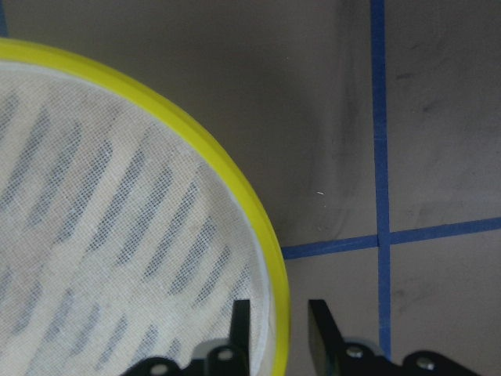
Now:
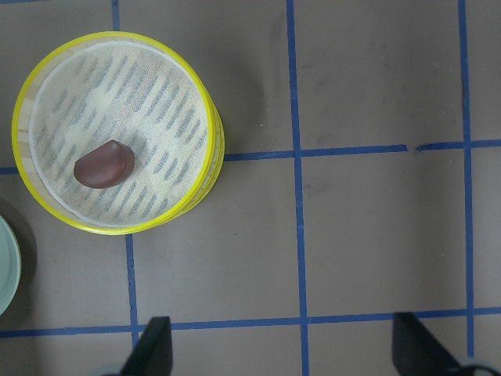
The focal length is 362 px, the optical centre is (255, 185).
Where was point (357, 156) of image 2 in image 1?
[482, 235]
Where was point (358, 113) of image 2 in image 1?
[489, 160]
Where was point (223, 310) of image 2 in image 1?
out of view
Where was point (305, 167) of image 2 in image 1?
[397, 261]
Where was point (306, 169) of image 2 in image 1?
[398, 265]
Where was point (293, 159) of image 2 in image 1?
[376, 250]
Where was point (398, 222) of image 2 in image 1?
out of view
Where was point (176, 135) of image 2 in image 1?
[173, 289]
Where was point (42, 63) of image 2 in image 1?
out of view
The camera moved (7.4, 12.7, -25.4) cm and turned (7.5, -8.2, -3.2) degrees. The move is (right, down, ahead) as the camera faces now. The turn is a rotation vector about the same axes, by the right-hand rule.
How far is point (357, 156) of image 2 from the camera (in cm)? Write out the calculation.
Same point in image 1: (482, 235)
Lens distortion: small
Without the rotation = (482, 235) rotated by (-7.5, 8.2, 3.2) degrees = (566, 309)
Disparity in x = 566 - 357 = 209 px
Pixels from centre = 566 - 255 = 311 px
Depth = (focal length · move right - pixels from centre · move ahead) / disparity = (362 · 7.4 - 311 · (-25.4)) / 209 = (2678.8 - (-7899.4)) / 209 = 10578.2 / 209 = 50.6 cm
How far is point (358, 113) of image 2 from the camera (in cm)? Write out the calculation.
Same point in image 1: (489, 160)
Lens distortion: small
Without the rotation = (489, 160) rotated by (-7.5, 8.2, 3.2) degrees = (571, 224)
Disparity in x = 571 - 358 = 213 px
Pixels from centre = 571 - 255 = 316 px
Depth = (focal length · move right - pixels from centre · move ahead) / disparity = (362 · 7.4 - 316 · (-25.4)) / 213 = (2678.8 - (-8026.4)) / 213 = 10705.2 / 213 = 50.3 cm
